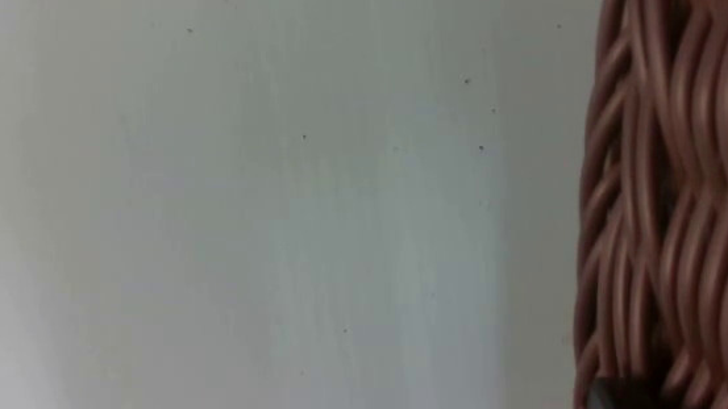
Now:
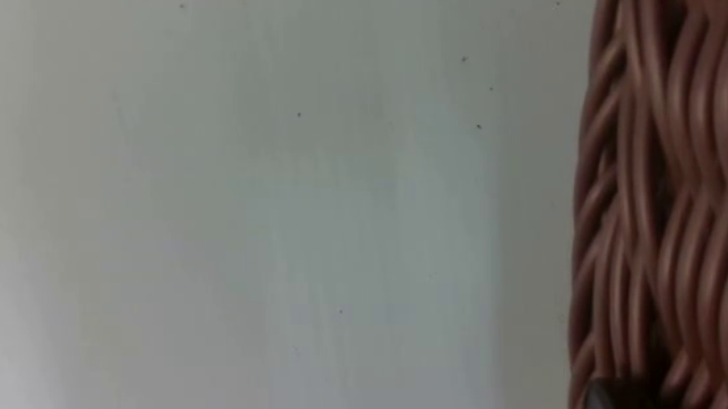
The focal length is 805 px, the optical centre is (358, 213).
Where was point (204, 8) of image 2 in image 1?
[213, 31]
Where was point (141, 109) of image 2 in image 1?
[150, 130]
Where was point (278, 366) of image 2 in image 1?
[284, 383]
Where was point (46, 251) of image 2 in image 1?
[56, 270]
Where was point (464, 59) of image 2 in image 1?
[468, 80]
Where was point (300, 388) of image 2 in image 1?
[306, 405]
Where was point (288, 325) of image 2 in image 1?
[294, 342]
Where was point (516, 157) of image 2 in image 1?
[520, 175]
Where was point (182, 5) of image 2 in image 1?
[191, 28]
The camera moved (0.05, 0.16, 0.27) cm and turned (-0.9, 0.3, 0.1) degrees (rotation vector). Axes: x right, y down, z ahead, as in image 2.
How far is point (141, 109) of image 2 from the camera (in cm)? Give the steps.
Match in image 1: (150, 130)
Lens distortion: small
Without the rotation = (150, 130) rotated by (0.9, -0.3, -0.1) degrees = (145, 117)
Parallax in y = 117 - 109 = 8 px, too small to triangulate
Depth by eye ≈ 20.8 cm
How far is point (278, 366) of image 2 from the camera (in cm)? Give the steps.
Match in image 1: (284, 383)
Lens distortion: small
Without the rotation = (284, 383) rotated by (0.9, -0.3, -0.1) degrees = (280, 370)
Parallax in y = 370 - 366 = 4 px, too small to triangulate
Depth by eye ≈ 23.3 cm
